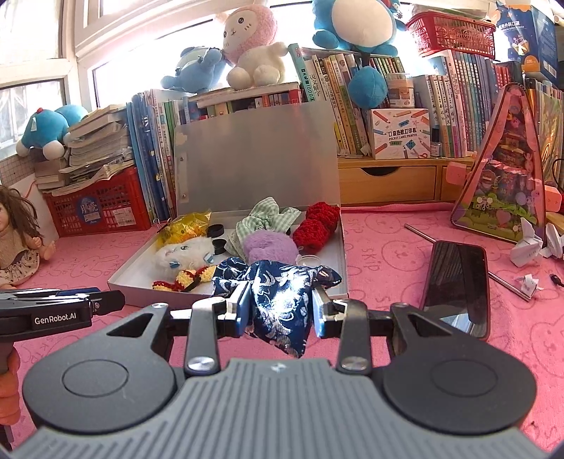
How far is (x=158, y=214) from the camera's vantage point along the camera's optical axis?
54.6 cm

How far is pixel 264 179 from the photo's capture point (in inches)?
18.56

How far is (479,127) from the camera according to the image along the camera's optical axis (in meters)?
0.419

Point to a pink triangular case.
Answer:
[508,184]

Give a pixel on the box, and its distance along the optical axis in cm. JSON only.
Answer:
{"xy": [141, 295], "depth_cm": 27.7}

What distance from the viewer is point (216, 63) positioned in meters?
0.470

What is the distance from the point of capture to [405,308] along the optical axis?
0.083 m

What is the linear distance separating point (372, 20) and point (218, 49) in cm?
32.7

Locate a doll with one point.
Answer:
[18,240]

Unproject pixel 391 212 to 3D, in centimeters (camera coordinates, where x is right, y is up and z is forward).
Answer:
(20.5, 2.2, 45.4)

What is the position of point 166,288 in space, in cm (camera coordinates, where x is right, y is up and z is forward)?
(-13.2, -7.5, 28.3)

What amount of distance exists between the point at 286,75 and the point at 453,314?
0.508m

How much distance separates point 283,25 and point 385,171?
1.318 ft

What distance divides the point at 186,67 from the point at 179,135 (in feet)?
0.520

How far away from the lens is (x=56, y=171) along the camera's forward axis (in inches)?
19.12

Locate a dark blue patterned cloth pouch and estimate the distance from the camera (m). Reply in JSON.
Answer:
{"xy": [279, 293], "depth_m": 0.127}

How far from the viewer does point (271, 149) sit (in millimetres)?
461

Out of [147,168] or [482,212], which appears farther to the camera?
[147,168]

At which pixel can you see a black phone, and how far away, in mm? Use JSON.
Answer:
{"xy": [458, 282], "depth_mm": 237}

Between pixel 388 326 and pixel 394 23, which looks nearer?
pixel 388 326

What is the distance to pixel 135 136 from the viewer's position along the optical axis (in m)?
0.471

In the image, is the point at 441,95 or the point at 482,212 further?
the point at 441,95
